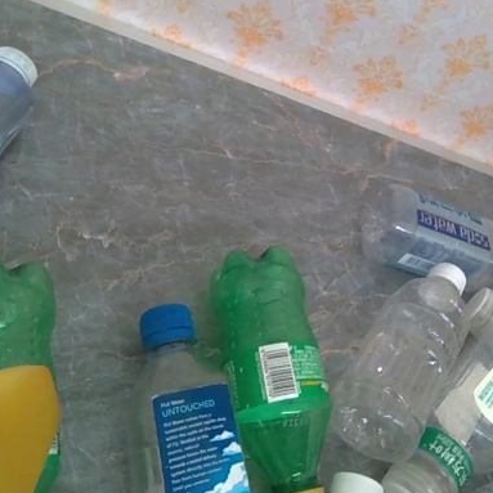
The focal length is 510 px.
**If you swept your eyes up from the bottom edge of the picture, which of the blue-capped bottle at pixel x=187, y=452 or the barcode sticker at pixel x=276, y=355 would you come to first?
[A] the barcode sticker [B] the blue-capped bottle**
B

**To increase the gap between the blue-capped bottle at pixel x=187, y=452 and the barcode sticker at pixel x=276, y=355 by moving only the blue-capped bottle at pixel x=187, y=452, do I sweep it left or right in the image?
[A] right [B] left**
B

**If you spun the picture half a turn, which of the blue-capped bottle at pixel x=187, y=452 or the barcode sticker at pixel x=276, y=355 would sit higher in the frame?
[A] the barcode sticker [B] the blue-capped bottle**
B

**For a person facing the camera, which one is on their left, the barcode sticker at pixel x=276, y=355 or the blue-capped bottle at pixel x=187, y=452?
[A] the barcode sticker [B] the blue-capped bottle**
A

